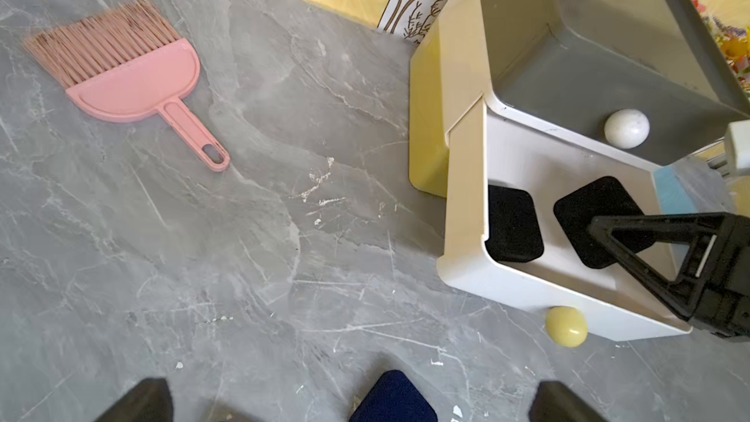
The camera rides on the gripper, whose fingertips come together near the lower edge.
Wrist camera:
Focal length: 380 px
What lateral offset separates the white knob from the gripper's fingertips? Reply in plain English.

About 22.0 centimeters right.

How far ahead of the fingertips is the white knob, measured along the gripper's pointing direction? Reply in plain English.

22.2 centimeters or so.

